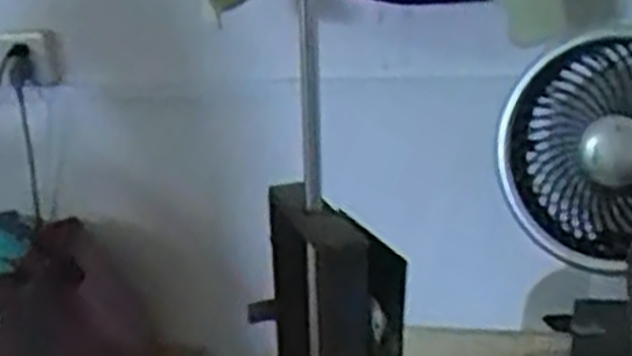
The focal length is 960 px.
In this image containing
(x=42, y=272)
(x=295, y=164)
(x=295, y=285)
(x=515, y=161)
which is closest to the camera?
(x=295, y=285)

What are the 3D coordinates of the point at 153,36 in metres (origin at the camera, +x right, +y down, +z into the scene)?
(-0.235, -0.206, 1.407)

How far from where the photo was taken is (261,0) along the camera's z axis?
4.114 feet

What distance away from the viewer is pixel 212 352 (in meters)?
1.57

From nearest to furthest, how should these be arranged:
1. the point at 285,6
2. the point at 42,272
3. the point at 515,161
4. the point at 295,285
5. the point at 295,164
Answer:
the point at 295,285 → the point at 515,161 → the point at 285,6 → the point at 295,164 → the point at 42,272

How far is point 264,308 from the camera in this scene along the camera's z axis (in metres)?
0.37

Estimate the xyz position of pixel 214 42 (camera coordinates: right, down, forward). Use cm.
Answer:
(-14.1, -18.9, 135.5)

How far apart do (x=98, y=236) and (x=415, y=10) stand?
659mm

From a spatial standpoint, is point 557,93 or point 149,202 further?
point 149,202

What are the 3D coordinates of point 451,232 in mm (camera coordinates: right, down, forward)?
(201, 81, 1420)

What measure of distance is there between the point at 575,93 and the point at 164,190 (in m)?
0.80

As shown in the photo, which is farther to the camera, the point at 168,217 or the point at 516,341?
the point at 168,217

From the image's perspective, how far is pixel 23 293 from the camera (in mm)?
1553

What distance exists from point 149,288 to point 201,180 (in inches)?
8.62

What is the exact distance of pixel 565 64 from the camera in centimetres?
87.3

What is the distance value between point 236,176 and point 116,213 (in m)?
0.23

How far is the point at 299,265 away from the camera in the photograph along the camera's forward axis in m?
0.34

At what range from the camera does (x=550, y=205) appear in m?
0.92

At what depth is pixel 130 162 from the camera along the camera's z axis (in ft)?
4.95

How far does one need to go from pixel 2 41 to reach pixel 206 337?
56.0cm

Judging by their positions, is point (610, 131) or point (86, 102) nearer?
point (610, 131)

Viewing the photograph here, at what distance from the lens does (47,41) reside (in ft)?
4.83

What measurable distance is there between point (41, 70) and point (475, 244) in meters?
0.71
